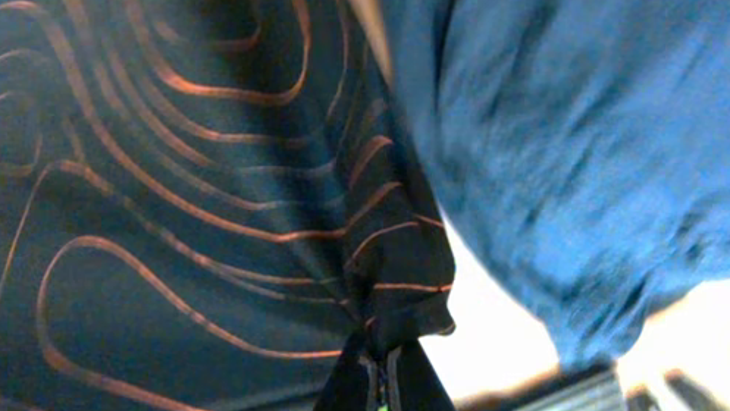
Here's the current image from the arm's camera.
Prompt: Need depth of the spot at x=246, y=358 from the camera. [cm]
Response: Looks like 28.1cm.

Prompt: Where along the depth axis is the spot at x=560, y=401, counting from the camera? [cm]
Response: Estimated at 41.7cm.

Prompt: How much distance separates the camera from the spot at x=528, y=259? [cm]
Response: About 30.6cm from the camera.

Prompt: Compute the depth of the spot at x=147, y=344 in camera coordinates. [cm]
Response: Roughly 27.6cm.

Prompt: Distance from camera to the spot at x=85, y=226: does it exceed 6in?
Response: Yes.

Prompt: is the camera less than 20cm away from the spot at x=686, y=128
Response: No.

